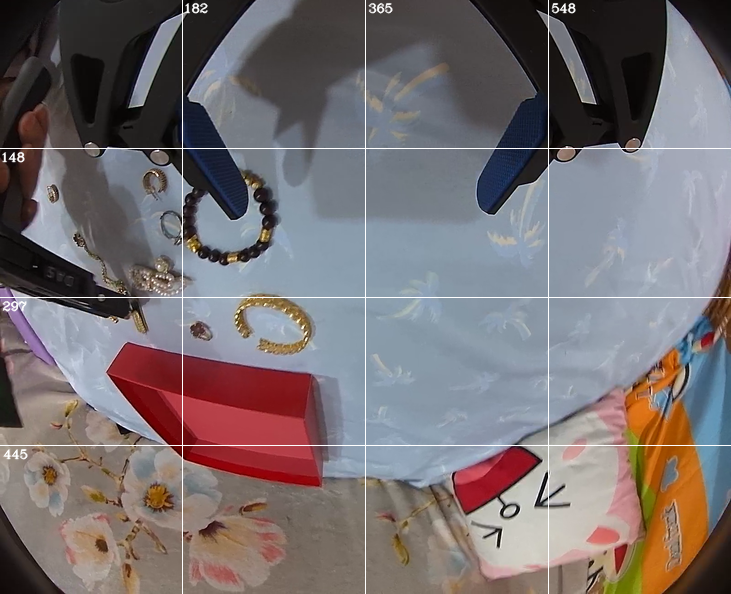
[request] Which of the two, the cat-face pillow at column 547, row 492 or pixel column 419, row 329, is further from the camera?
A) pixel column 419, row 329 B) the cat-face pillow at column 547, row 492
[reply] B)
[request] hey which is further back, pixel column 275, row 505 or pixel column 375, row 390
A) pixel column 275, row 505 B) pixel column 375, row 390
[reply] A)
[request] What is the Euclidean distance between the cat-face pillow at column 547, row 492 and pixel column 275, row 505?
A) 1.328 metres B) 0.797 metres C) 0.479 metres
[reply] C)
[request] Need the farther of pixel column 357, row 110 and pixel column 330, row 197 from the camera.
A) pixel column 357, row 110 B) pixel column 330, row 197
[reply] B)
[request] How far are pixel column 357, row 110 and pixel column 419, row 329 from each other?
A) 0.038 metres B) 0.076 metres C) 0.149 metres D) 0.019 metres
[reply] C)
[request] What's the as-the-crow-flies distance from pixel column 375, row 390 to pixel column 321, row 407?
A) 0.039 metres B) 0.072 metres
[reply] B)
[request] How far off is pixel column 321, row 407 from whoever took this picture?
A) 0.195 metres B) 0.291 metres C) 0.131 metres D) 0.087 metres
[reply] B)
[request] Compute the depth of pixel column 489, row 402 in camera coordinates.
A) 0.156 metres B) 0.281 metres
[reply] B)
